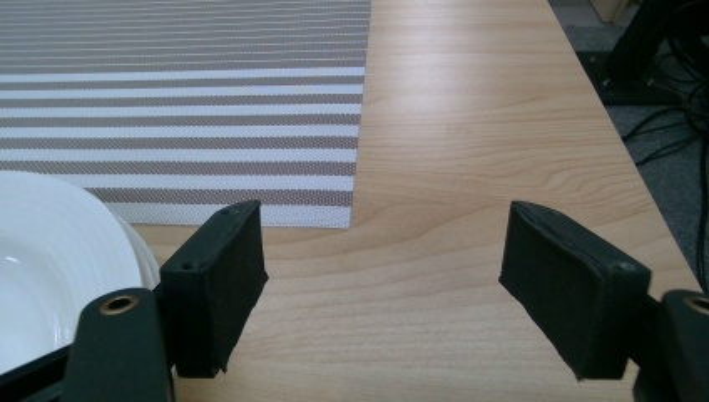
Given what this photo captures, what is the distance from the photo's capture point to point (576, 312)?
0.235ft

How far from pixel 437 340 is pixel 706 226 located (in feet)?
4.013

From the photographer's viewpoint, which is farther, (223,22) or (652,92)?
(652,92)

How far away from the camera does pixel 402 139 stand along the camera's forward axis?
237 mm

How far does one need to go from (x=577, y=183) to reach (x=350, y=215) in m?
0.132

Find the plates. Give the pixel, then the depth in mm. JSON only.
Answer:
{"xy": [59, 270], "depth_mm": 150}

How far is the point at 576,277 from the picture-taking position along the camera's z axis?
0.071 metres

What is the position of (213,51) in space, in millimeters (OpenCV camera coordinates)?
(-123, -130, 316)

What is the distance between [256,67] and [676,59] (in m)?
1.670

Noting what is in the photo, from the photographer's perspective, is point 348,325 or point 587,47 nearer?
point 348,325

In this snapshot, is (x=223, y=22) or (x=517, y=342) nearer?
(x=517, y=342)

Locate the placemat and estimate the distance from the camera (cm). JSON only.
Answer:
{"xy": [184, 101], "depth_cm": 27.6}

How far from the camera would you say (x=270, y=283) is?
0.183m

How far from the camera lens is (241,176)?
22.6cm

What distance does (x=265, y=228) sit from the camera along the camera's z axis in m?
0.203

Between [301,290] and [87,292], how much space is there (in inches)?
3.47

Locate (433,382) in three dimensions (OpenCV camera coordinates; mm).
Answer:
(34, 76, 152)

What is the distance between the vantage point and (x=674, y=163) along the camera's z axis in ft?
3.639

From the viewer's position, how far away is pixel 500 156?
0.223 m
